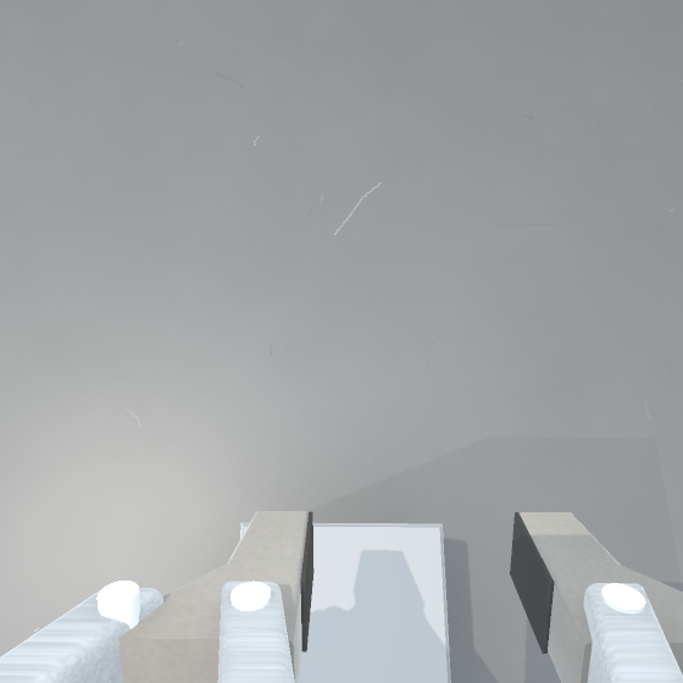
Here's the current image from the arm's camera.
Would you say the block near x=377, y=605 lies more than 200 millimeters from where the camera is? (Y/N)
N
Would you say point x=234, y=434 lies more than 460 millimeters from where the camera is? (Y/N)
N
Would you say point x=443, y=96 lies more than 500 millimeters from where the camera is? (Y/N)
N
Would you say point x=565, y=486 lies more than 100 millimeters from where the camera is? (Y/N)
Y
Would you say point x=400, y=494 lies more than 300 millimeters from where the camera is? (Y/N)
N
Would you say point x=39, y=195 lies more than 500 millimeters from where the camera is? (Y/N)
N
